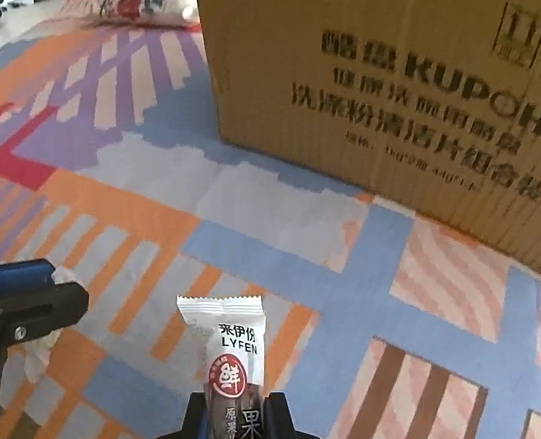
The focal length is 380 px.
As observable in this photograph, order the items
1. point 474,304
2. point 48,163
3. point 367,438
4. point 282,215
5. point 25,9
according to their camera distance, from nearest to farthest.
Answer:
1. point 367,438
2. point 474,304
3. point 282,215
4. point 48,163
5. point 25,9

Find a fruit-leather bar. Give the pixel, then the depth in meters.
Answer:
(239,432), 0.091 meters

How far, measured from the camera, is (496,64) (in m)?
0.123

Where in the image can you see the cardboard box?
(416,82)

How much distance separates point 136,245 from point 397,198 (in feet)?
0.479

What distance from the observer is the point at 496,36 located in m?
0.115

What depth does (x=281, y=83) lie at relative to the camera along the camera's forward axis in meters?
0.189

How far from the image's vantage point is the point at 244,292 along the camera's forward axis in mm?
174

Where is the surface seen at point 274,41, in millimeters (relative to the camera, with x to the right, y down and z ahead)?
(4, -87, 170)

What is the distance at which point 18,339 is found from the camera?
9.9 cm

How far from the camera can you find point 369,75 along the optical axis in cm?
16.1

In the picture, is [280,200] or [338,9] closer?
[338,9]

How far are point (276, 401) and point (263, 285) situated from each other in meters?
0.082

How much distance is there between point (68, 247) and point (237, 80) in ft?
0.436

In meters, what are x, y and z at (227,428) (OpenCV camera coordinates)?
(-0.011, 0.056, 0.091)

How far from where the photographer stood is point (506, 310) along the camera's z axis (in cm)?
16.7

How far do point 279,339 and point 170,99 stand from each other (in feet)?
0.713

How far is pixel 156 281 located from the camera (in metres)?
0.179

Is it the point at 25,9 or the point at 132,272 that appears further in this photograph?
the point at 25,9
